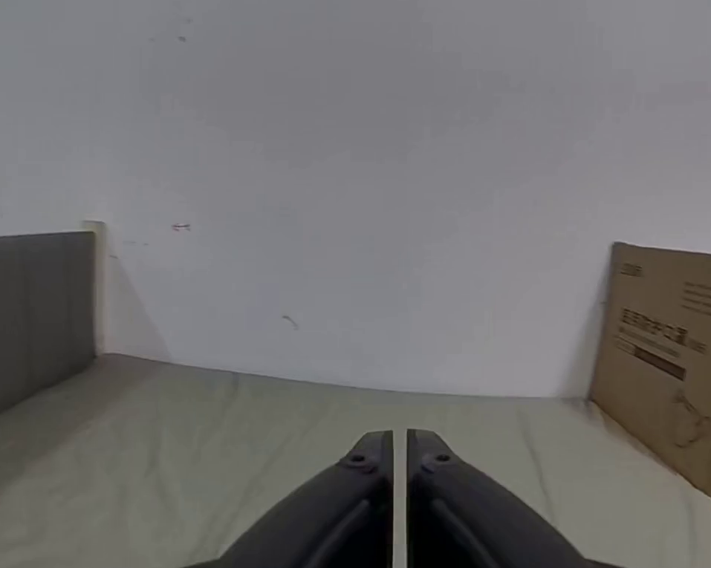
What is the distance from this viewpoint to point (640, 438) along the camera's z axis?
34.11 inches

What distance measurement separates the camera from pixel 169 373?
1075 millimetres

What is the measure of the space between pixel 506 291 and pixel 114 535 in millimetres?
1060

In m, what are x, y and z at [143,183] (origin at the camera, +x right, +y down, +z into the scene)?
(-0.613, -0.279, 1.099)

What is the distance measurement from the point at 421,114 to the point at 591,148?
516mm

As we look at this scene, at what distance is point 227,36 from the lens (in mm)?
1036

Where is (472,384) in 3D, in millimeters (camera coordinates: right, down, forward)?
(333, 292, 1163)

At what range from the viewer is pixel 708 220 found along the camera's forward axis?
107.1 cm

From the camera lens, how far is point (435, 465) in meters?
0.09

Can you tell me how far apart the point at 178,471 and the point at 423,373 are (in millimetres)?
714

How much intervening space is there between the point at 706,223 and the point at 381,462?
60.44 inches

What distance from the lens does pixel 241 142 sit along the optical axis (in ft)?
3.55

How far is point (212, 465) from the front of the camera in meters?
0.69

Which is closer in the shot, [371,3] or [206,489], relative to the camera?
[206,489]

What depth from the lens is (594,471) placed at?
726 mm

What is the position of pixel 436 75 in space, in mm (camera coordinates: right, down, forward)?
(213, -571, 1047)

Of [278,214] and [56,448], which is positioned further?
[278,214]

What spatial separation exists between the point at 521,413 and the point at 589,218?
59.6 cm

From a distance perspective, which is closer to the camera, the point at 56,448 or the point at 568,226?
the point at 56,448

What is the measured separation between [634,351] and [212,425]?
3.473 ft

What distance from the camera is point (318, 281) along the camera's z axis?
3.703ft
